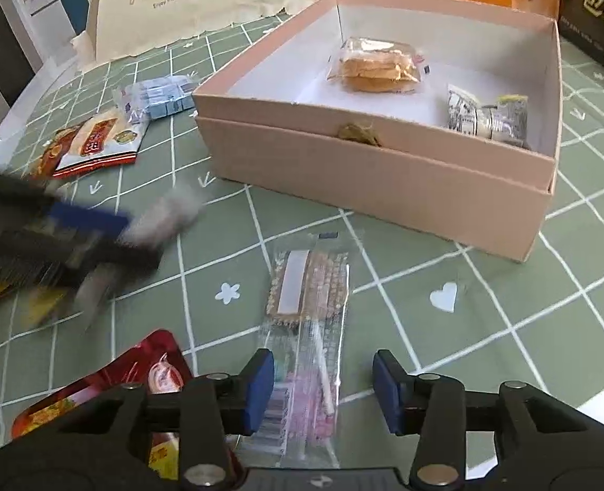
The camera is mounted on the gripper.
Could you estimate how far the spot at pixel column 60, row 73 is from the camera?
The camera is 57.3 centimetres from the spot at pixel column 60, row 73.
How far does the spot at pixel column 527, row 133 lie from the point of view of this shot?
Maybe 23.0 centimetres.
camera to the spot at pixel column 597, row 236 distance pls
Around 17.4 centimetres.
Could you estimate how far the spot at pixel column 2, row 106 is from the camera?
Somewhere near 236.2 centimetres.
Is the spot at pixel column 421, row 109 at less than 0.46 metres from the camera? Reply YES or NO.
YES.
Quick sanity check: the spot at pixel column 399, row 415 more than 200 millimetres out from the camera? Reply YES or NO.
NO.
